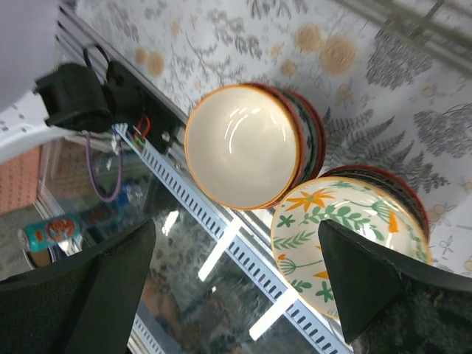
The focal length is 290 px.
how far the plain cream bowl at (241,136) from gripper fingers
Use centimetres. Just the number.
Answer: 14.9
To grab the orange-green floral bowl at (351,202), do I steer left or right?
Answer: right
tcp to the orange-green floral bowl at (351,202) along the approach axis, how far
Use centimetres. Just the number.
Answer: 6.6
